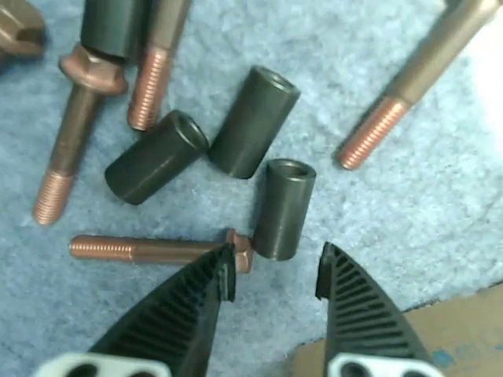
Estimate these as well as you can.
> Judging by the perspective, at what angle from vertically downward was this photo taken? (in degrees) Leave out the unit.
25
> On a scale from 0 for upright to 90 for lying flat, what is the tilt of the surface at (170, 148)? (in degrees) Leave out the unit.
79
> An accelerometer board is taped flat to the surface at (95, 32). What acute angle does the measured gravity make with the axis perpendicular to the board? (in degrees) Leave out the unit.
8
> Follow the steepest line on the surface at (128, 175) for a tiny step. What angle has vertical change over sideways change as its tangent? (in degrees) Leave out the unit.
18
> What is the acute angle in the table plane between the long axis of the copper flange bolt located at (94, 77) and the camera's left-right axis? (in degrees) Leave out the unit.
63
